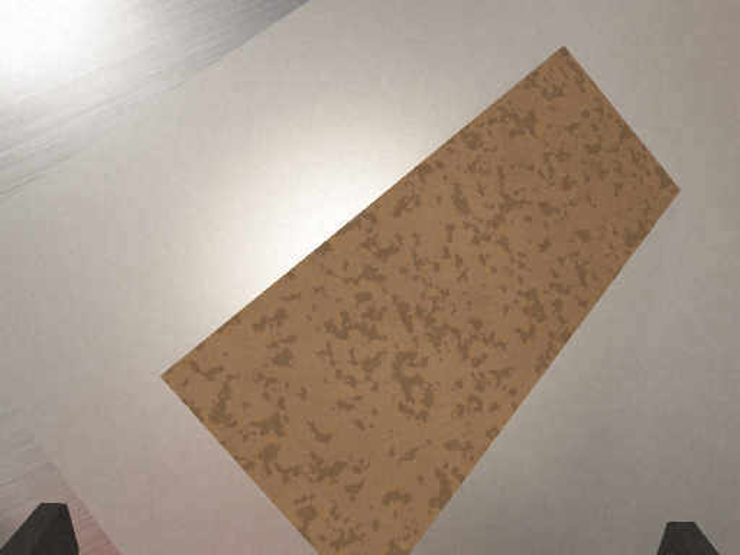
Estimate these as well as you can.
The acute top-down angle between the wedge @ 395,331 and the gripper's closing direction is 42 deg.
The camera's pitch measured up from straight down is 5 deg.
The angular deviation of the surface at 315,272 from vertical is 63 deg.
